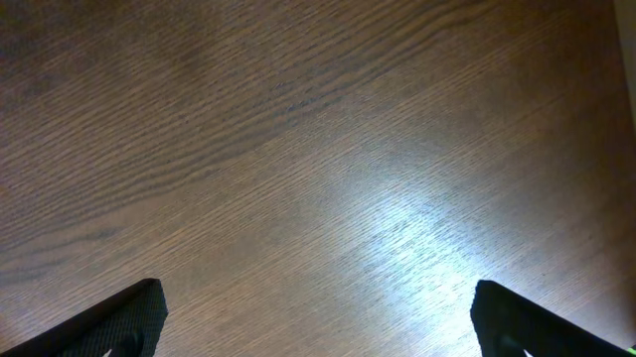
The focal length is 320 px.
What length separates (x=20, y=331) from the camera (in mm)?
210

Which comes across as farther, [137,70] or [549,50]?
[549,50]

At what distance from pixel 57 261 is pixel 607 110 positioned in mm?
412

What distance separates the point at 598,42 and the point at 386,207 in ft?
0.649

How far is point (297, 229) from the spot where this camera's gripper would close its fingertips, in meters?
0.134

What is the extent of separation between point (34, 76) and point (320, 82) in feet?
0.522

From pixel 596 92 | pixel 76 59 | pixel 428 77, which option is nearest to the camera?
pixel 76 59

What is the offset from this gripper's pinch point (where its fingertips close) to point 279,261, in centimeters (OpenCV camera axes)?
(-2.5, 2.6, 13.8)

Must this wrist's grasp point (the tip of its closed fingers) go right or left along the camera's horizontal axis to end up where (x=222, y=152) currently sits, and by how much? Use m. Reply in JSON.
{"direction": "left", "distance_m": 0.059}

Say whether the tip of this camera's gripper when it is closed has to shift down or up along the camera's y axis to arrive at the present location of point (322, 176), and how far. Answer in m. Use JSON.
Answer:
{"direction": "up", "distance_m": 0.036}

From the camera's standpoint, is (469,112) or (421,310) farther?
(421,310)

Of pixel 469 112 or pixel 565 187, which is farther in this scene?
pixel 565 187

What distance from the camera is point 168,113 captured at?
0.629 feet

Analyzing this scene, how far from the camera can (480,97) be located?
22.8cm

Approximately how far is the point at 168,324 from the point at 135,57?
18.0cm

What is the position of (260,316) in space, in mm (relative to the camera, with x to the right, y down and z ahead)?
(-41, 105, 242)

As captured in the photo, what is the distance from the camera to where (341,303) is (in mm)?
253

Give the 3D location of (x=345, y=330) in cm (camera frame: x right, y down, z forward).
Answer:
(2.5, 12.5, 26.1)

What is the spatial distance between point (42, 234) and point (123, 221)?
0.047 m

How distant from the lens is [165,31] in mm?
180

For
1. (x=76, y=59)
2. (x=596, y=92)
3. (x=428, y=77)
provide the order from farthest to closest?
(x=596, y=92), (x=428, y=77), (x=76, y=59)

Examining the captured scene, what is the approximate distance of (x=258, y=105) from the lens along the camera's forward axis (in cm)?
20.1

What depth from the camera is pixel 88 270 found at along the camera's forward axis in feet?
0.681

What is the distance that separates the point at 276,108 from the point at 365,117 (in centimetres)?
5.9

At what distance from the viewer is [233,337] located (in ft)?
0.795

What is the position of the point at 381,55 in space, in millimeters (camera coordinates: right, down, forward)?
(42, -79, 207)

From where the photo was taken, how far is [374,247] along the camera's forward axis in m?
0.244
